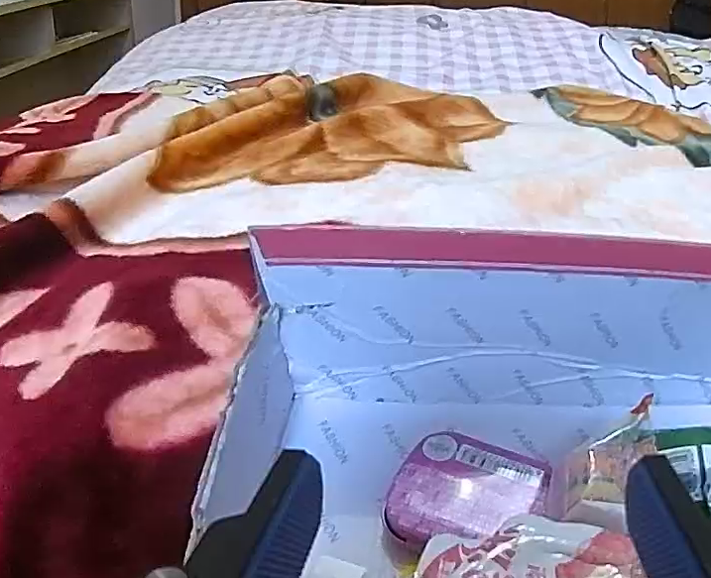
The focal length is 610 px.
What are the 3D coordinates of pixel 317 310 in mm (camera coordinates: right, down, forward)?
(-14, 8, 229)

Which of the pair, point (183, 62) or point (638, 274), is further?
point (183, 62)

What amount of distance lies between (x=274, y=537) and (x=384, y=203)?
35.5 centimetres

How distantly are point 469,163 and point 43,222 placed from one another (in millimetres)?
351

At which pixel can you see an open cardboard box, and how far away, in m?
(595, 363), 0.230 m

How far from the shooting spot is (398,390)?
255 mm

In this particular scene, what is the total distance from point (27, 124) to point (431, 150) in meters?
0.465

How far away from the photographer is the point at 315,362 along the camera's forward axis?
0.820 ft

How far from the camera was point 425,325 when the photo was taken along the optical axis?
22.7 cm

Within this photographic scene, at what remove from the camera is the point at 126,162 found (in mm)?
470

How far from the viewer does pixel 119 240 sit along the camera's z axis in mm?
434

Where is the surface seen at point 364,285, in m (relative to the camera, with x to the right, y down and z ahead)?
(0.003, -0.001, 0.217)

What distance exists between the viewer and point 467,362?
0.240 m

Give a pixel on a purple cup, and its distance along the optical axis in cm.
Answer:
(466, 497), 19.5 cm

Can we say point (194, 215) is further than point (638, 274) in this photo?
Yes

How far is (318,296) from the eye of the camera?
223 millimetres

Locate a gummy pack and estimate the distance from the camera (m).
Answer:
(600, 472), 0.174 m

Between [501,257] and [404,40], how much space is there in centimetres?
76.2

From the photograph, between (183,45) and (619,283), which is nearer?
(619,283)

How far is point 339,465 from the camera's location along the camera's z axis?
0.235 m
